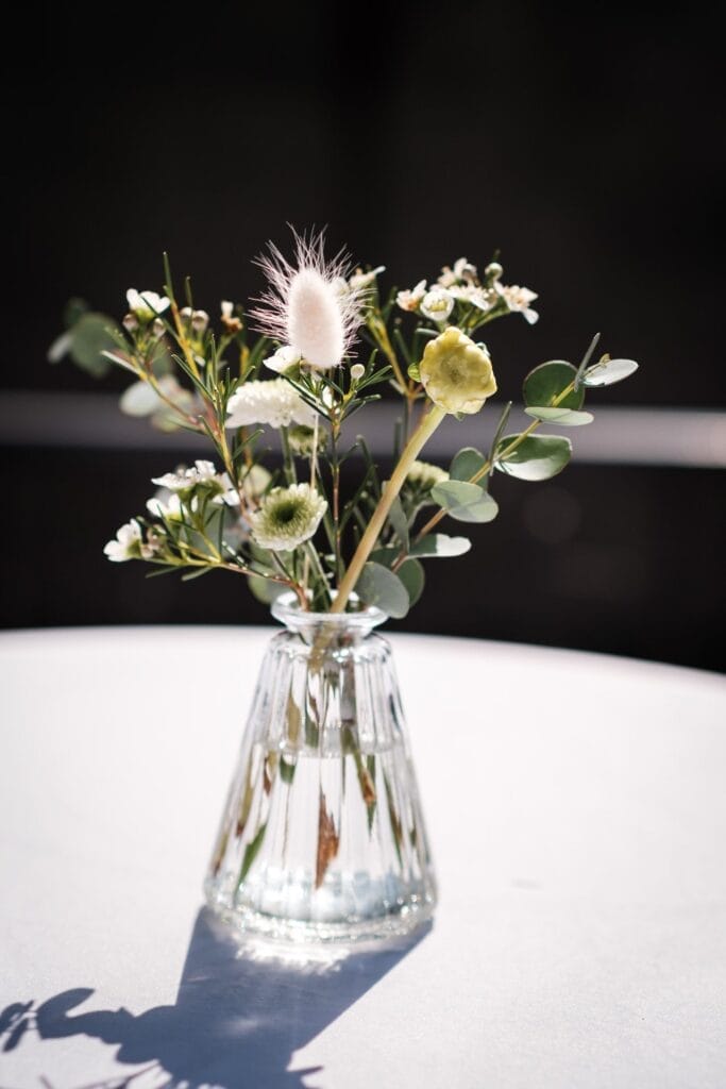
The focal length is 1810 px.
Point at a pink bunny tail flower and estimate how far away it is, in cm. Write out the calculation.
Location: (310, 302)
Edges: (292, 231), (333, 366)
Apparent size = √((333 − 292)² + (366 − 231)²) = 141 px
Physical size ≈ 4.4 cm
Distance = focal length × physical size / apparent size = 1810 × 4.4 / 141 = 56.5 cm
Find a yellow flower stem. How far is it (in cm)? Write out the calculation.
Location: (388, 503)
Edges: (333, 609), (436, 405)
Apparent size = √((436 − 333)² + (609 − 405)²) = 229 px
Physical size ≈ 7.5 cm
Distance = focal length × physical size / apparent size = 1810 × 7.5 / 229 = 59.3 cm
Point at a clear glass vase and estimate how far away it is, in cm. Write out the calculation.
Location: (322, 794)
Edges: (319, 938), (328, 615)
Apparent size = √((328 − 319)² + (938 − 615)²) = 323 px
Physical size ≈ 11.1 cm
Distance = focal length × physical size / apparent size = 1810 × 11.1 / 323 = 62.2 cm
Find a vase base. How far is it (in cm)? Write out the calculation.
Location: (322, 926)
Edges: (212, 909), (424, 924)
Apparent size = √((424 − 212)² + (924 − 909)²) = 213 px
Physical size ≈ 7.3 cm
Distance = focal length × physical size / apparent size = 1810 × 7.3 / 213 = 62.0 cm
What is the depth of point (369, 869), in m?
0.62
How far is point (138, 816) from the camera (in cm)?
74.2
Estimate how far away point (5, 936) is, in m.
0.63
